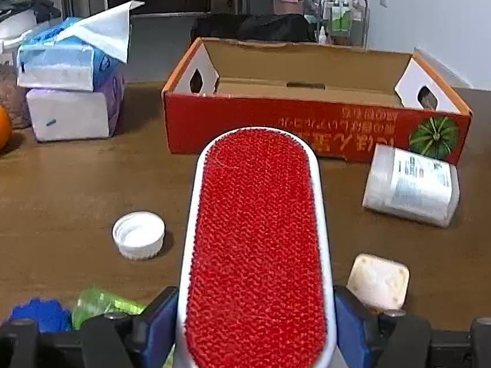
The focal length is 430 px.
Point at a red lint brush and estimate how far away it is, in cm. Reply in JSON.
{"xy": [257, 316], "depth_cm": 13.2}
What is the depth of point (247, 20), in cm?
158.4
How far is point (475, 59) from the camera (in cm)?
115.6
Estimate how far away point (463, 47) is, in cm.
122.1
